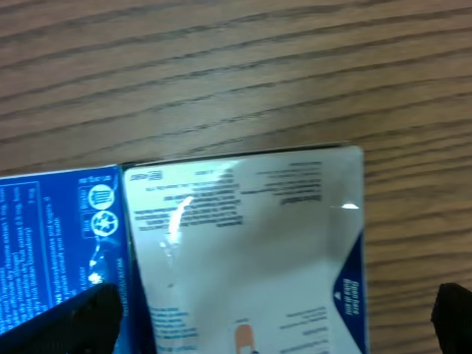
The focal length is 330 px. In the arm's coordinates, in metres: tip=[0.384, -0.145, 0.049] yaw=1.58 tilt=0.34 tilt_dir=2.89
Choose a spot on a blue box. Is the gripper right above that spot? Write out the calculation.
Blue box: pixel (39, 230)
Spot straight below the gripper: (267, 276)
Error right in the picture: about -0.077 m
Error up in the picture: about 0.016 m
Picture right, in the arm's axes = (cos(yaw), sin(yaw)) = (cos(1.58), sin(1.58)) = (-0.009, 1.000)
Picture up, in the arm's axes = (-sin(yaw), cos(yaw)) = (-1.000, -0.009)
Move = error right * picture right + error up * picture up = -0.077 * (-0.009, 1.000) + 0.016 * (-1.000, -0.009) = (-0.015, -0.077) m
New position = tip + move = (0.384, -0.145) + (-0.015, -0.077) = (0.369, -0.222) m
Length of the move = sqrt((-0.015)^2 + (-0.077)^2) = 0.078 m
Lined up (within 0.02 m)? 0.078 >= 0.02, so no
